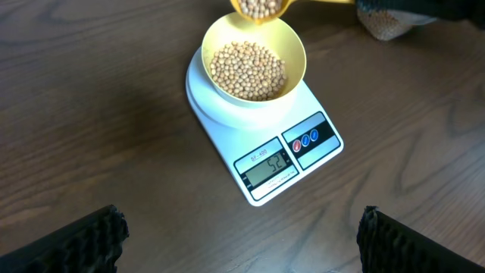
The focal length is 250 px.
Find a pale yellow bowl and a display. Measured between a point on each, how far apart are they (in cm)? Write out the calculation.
Pale yellow bowl: at (273, 35), depth ≈ 30.7 cm
Display: at (273, 164), depth ≈ 30.8 cm
Gap in the image plane ≈ 16.1 cm
Depth gap = 30.8 − 30.7 = 0.1 cm
Total distance = √(gap in the image plane² + depth gap²) = √(16.1² + 0.1²) = 16.1 cm
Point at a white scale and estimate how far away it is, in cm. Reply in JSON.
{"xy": [276, 140], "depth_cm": 31.4}
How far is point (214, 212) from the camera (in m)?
0.301
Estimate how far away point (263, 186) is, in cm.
30.0
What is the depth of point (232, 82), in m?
0.297
